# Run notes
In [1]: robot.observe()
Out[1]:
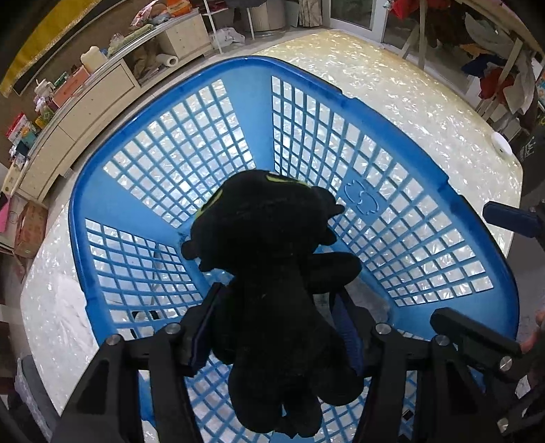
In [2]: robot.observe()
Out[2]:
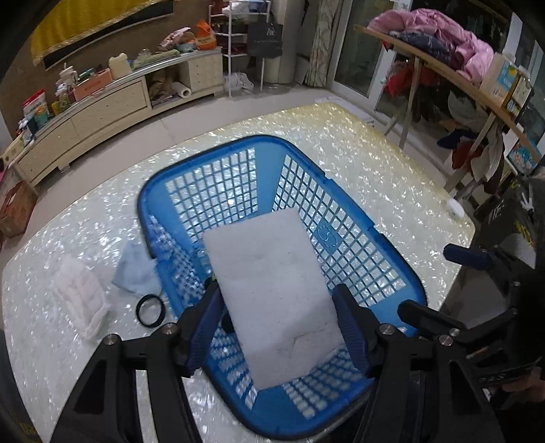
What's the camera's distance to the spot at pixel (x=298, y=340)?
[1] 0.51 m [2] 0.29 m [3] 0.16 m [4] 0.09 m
[4] 0.09 m
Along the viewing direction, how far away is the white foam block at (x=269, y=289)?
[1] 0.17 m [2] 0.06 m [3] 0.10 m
[3] 0.10 m
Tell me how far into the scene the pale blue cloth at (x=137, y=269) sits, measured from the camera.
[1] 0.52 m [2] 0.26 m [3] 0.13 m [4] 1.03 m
[2] 0.26 m
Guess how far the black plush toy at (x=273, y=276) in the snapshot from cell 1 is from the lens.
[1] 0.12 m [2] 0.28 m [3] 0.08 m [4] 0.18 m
[3] 0.08 m
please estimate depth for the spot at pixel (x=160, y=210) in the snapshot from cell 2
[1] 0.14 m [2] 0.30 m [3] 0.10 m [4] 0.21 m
[4] 0.21 m
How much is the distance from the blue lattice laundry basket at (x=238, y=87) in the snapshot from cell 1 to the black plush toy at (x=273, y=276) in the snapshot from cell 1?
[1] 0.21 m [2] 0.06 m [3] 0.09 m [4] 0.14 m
[4] 0.14 m
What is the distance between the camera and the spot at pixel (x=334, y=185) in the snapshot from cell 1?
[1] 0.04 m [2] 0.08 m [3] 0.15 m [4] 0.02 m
[3] 0.15 m
